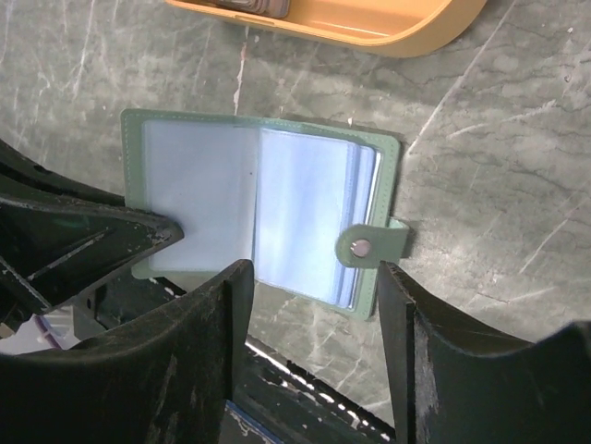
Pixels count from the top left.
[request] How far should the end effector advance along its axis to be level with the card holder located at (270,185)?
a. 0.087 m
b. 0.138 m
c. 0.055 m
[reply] a
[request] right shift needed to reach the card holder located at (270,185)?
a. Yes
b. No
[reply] b
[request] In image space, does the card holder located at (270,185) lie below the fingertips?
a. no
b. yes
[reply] a
